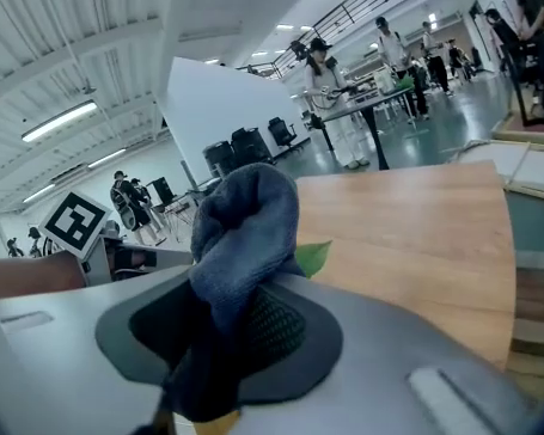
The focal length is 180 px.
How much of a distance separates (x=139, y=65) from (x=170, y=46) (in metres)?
0.75

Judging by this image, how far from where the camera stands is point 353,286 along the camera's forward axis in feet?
1.40

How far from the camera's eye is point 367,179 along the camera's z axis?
2.701 feet

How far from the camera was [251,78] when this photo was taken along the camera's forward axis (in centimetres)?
433.1

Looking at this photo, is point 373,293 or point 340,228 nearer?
point 373,293

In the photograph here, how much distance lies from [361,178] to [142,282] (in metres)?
0.95

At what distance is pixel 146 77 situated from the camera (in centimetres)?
194.1

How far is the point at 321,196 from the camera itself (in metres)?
0.90

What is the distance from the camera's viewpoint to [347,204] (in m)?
0.73

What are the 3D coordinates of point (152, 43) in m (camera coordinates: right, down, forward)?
(-1.432, -2.209, 1.297)

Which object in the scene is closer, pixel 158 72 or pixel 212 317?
pixel 212 317

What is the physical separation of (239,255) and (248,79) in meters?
5.72

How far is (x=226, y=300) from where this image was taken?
0.09 m

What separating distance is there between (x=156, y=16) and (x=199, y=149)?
250.0cm

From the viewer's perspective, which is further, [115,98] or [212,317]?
[115,98]

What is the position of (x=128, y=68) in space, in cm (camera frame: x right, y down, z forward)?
(-199.3, -211.2, 149.6)

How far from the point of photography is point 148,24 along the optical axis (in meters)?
0.94

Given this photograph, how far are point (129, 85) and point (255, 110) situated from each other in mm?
3215

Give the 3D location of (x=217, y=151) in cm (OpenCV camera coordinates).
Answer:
(-105.4, -129.3, 325.8)

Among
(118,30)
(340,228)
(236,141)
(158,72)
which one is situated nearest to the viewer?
(340,228)

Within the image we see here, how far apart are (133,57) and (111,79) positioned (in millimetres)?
525

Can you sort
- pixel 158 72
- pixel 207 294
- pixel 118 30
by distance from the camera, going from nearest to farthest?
pixel 207 294
pixel 118 30
pixel 158 72

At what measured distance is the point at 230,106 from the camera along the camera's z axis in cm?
378.6
